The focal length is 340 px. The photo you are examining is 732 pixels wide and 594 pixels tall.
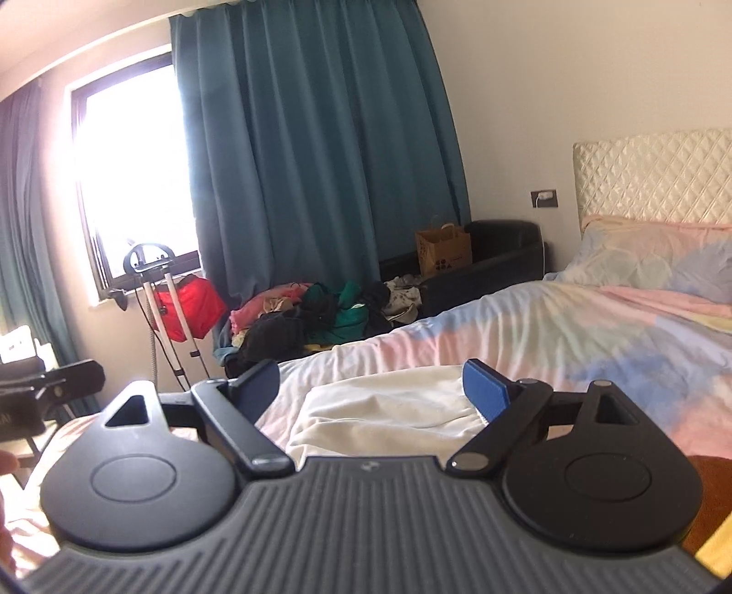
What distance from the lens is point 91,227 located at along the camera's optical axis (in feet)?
4.96

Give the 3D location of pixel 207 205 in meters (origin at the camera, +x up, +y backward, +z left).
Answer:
(0.401, -1.553, 0.837)

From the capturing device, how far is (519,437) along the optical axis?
6.6 cm

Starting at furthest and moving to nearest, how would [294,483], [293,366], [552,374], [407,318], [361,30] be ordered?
[361,30]
[407,318]
[293,366]
[552,374]
[294,483]

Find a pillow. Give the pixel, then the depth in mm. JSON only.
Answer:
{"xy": [654, 255], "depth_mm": 700}

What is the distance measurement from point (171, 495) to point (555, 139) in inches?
61.55

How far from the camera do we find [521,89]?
1270 mm

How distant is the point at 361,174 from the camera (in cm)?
174.7

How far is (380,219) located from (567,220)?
0.98 meters

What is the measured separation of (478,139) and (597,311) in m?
1.34

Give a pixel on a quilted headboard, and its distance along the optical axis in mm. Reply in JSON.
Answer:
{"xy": [654, 173], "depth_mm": 777}

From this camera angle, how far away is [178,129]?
1.59 metres

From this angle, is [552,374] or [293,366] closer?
[552,374]

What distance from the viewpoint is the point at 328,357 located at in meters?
0.81

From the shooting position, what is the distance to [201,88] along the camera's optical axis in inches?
56.17

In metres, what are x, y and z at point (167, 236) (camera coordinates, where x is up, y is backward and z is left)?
(0.277, -1.695, 1.179)

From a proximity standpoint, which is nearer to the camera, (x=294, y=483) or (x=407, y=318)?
(x=294, y=483)

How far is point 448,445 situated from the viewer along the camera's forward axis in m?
0.41

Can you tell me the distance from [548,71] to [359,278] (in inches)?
55.42

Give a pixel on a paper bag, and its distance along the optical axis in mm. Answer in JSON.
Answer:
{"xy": [442, 249], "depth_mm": 1664}
